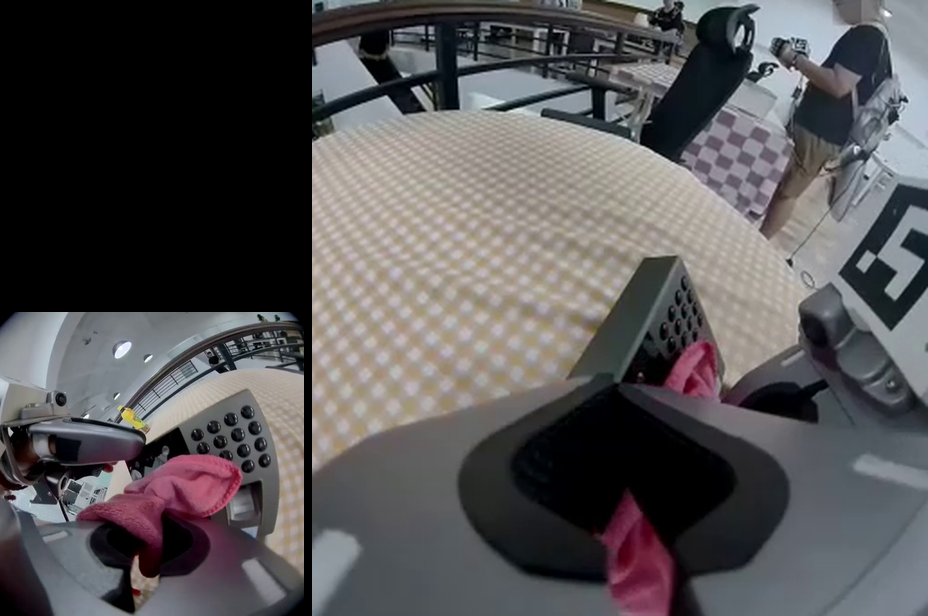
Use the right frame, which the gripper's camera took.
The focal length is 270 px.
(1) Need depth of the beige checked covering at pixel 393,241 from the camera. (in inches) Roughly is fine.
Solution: Its depth is about 11in.
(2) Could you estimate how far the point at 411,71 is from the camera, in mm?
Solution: About 3504mm from the camera.
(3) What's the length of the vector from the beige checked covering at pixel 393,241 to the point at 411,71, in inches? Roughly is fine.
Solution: The distance is about 285in.
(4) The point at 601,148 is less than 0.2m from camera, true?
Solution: No.
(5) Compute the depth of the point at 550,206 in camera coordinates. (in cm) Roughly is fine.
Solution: The camera is 36cm from the point at 550,206.
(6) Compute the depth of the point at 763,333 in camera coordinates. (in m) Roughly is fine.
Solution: Looks like 0.33m.
